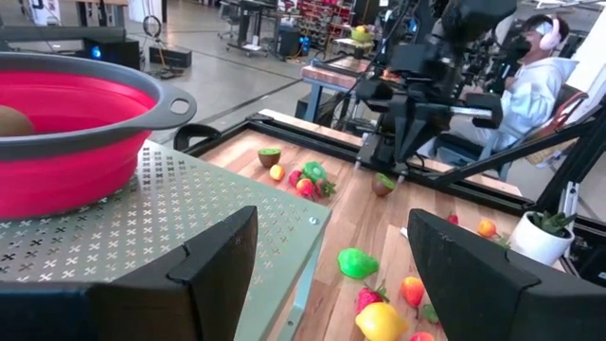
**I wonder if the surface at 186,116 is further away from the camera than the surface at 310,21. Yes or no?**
No.

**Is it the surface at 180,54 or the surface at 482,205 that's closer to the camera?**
surface at 482,205

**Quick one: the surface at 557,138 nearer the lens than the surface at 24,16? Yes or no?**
Yes.

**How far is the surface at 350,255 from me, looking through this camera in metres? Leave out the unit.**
0.447

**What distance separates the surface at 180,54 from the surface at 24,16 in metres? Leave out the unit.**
1.671

